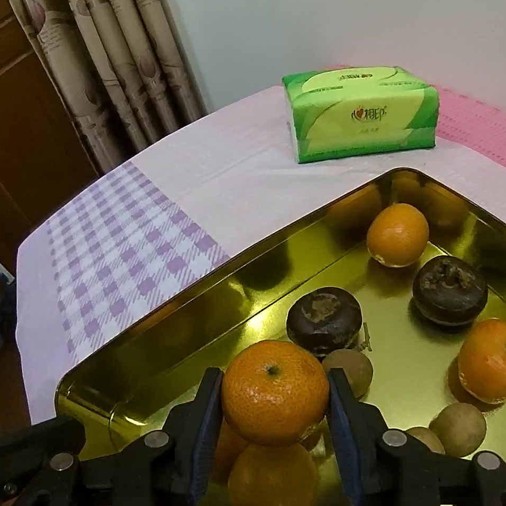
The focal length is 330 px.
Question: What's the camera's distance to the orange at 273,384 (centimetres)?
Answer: around 10.0 centimetres

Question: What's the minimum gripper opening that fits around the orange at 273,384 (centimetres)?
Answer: around 3.5 centimetres

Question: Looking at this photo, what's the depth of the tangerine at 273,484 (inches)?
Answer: around 4.2 inches

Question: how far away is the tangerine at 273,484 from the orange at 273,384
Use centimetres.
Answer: around 4.3 centimetres

